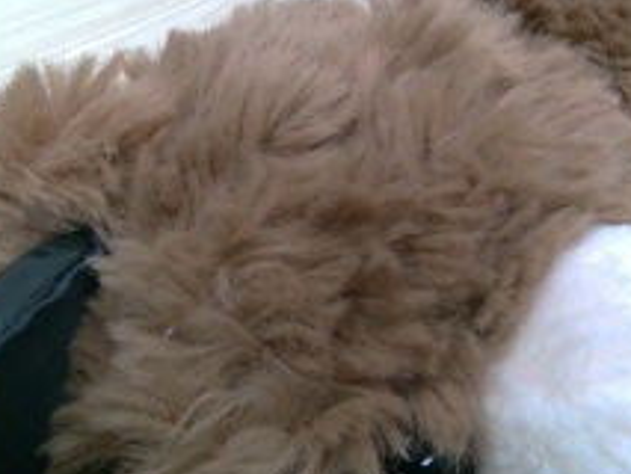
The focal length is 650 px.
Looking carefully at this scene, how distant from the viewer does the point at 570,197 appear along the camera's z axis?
6.9cm

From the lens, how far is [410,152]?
2.78 inches

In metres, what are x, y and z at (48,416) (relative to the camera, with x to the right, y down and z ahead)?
(-0.027, 0.018, 0.067)

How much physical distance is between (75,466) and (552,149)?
0.062 metres

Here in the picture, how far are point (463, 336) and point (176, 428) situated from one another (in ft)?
0.097

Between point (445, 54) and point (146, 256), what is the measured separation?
1.71 inches

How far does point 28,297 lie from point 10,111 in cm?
2.7

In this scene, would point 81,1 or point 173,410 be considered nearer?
point 173,410

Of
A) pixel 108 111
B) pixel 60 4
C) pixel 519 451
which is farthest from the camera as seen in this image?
pixel 60 4

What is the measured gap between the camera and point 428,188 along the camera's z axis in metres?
0.068

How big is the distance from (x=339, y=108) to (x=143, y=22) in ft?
0.631

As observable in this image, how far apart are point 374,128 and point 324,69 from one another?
11 millimetres

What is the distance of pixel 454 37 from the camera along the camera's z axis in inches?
3.18

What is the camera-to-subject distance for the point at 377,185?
0.069m

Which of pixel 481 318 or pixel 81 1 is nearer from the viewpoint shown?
pixel 481 318

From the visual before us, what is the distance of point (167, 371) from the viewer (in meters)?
0.067

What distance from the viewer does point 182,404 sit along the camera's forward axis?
0.065m

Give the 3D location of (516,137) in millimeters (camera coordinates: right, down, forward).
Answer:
(23, -11, 72)

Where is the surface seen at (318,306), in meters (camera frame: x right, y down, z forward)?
(0.000, 0.007, 0.065)

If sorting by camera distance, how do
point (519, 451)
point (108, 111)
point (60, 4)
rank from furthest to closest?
point (60, 4)
point (108, 111)
point (519, 451)

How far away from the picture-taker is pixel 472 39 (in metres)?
0.081

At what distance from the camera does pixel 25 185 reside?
0.253 feet
